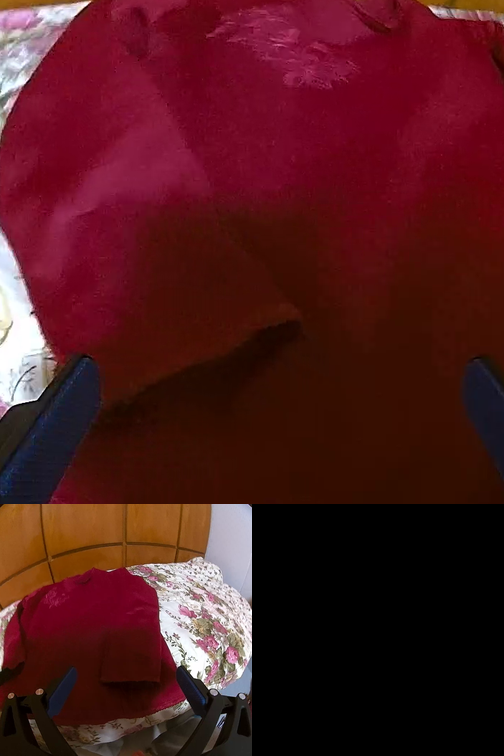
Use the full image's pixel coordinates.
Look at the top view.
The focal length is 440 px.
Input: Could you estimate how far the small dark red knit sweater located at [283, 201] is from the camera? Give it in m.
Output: 0.229 m
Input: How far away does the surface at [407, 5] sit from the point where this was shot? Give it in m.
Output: 0.394 m
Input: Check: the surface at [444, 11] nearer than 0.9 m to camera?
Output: yes
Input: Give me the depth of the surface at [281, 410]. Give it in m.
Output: 0.165 m
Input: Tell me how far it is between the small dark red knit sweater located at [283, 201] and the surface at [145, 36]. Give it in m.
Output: 0.165 m
